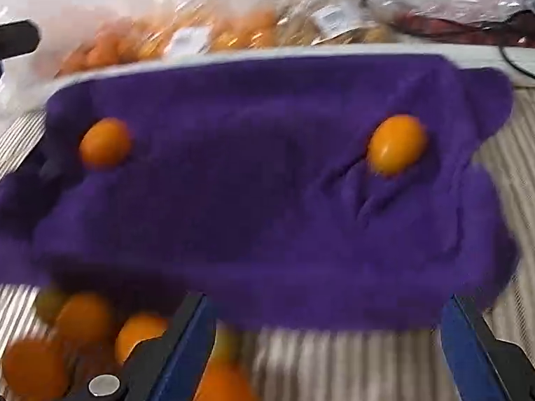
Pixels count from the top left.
Tap the round orange @ (106,141) on its side farthest from the oval orange @ (396,145). Does it scoot right or left as the camera sees it? Format: JSON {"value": "right"}
If the image were rotated 90 degrees counterclockwise, would the oval orange @ (396,145) be below or above the round orange @ (106,141)? Format: JSON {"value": "above"}
Which would take more copies to span the length of a table: the purple towel @ (249,218) or the oval orange @ (396,145)? Format: JSON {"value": "the oval orange"}
Which would take more wrapping paper to cover completely, the round orange @ (106,141) or the purple towel @ (249,218)? Format: JSON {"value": "the purple towel"}
